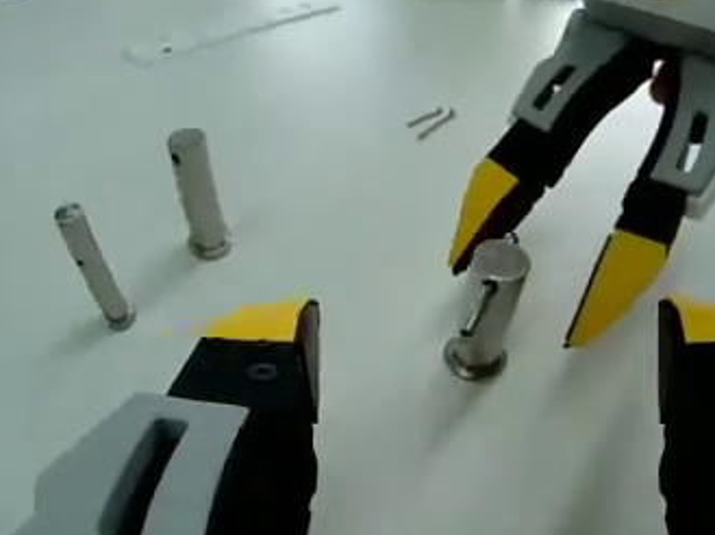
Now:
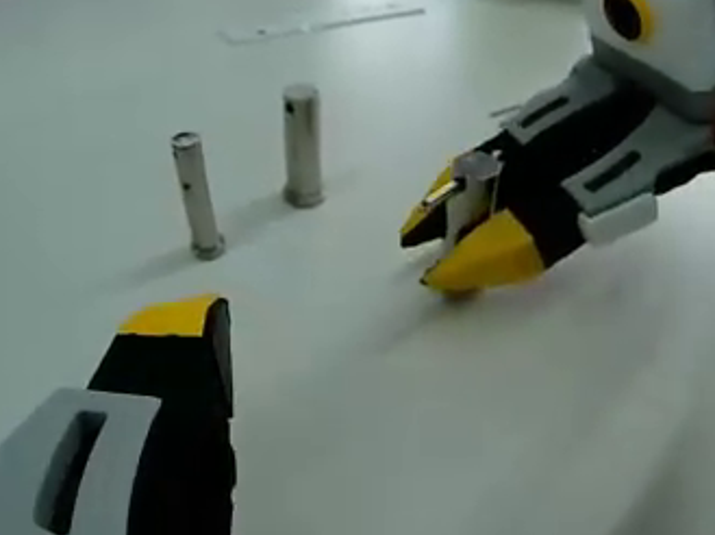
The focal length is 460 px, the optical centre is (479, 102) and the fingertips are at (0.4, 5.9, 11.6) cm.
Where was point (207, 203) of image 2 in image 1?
[106, 273]
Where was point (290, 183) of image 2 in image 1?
[192, 235]
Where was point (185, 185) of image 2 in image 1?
[79, 261]
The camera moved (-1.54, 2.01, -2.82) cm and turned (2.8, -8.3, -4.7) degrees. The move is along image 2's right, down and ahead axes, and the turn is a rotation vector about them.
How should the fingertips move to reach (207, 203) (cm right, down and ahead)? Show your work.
Match in image 1: (106, 273)
Lens distortion: too large to triangulate
Estimated depth ≈ 18.0 cm
Right of the camera ≈ -12.4 cm
Down from the camera ≈ 4.6 cm
Offset = (right, down, depth) − fingertips = (-12.4, 4.6, 18.0) − (0.4, 5.9, 11.6) = (-12.8, -1.3, 6.4) cm
Would closing now pinch that exact spot? no
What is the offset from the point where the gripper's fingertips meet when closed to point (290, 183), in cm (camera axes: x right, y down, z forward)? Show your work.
Match in image 1: (192, 235)
Lens distortion: too large to triangulate
Estimated depth ≈ 23.5 cm
Right of the camera ≈ -10.4 cm
Down from the camera ≈ 4.5 cm
Offset = (right, down, depth) − fingertips = (-10.4, 4.5, 23.5) − (0.4, 5.9, 11.6) = (-10.8, -1.4, 11.9) cm
Would closing now pinch that exact spot? no
